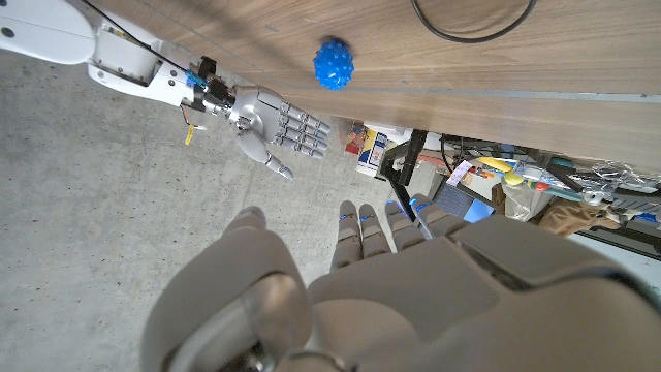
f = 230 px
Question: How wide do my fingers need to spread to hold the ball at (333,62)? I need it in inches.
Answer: 2.1 in

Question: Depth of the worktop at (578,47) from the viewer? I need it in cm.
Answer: 20.4 cm

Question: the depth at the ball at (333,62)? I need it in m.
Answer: 0.324 m

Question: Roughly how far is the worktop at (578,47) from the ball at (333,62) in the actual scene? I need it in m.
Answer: 0.255 m

